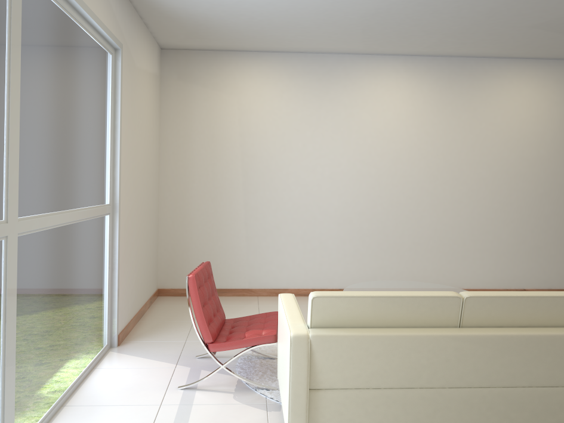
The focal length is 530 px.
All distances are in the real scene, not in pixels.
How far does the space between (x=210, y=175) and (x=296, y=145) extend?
1184 mm

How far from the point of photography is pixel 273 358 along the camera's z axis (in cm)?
449

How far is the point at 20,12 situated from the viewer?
8.81ft

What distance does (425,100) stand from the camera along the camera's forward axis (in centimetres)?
695

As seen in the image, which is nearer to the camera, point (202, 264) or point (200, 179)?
point (202, 264)

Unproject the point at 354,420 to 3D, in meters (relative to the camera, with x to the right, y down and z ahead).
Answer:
(0.37, 1.06, 2.77)

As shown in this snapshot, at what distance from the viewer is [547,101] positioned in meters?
7.05

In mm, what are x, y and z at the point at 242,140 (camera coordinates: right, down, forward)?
(-512, -924, 6821)

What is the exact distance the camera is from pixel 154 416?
3401mm

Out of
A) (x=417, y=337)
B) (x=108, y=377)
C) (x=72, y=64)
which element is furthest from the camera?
(x=108, y=377)

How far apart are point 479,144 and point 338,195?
2.01 m

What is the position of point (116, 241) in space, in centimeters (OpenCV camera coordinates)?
(-147, 27, 471)

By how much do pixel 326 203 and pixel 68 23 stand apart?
4.19 metres

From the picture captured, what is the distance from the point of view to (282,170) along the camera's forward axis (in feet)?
22.6

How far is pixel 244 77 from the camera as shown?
6.78m

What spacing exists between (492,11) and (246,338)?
3.91 m

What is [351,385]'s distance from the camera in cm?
272

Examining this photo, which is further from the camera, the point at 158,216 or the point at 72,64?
the point at 158,216

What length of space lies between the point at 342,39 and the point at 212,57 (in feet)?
5.63

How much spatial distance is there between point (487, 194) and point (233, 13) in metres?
4.12

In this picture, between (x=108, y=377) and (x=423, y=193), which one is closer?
(x=108, y=377)

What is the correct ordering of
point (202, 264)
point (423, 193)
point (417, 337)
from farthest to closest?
point (423, 193) → point (202, 264) → point (417, 337)

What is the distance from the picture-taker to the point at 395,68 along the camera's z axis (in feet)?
22.6
